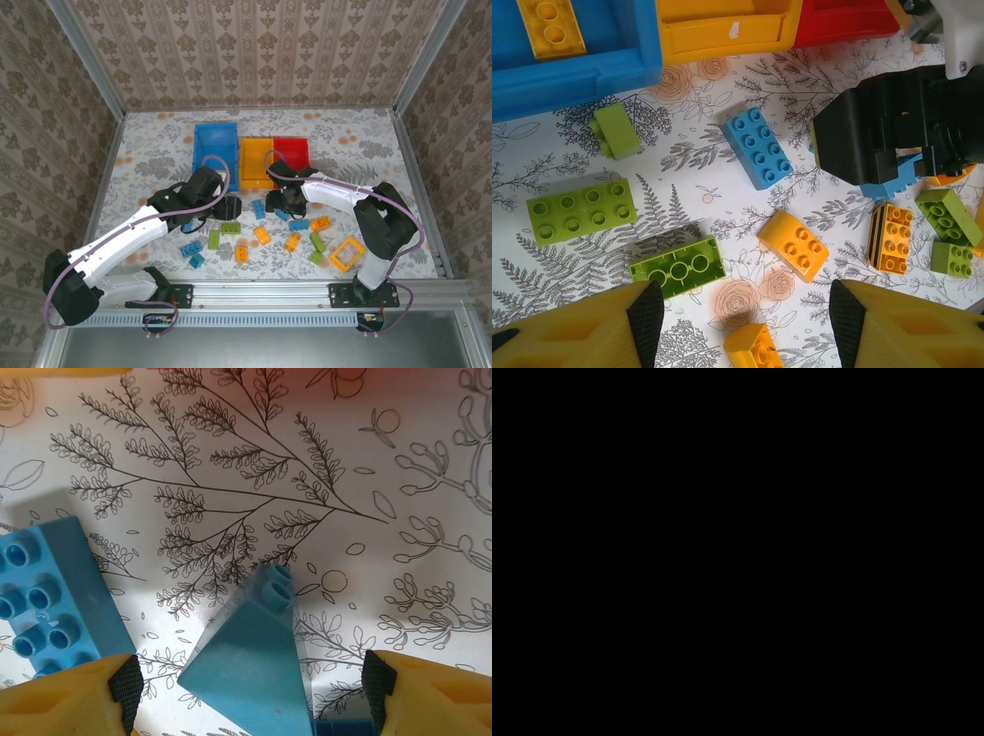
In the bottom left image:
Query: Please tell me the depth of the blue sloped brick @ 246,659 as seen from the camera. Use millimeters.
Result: 86
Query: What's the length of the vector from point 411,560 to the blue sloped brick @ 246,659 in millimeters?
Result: 65
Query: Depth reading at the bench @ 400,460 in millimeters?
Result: 94
